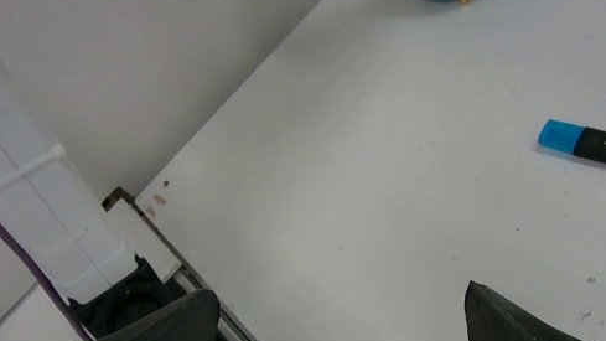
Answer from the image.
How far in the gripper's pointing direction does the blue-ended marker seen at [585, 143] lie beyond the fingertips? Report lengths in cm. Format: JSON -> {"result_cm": 22.8}
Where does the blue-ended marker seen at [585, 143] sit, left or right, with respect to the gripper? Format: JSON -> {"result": "right"}
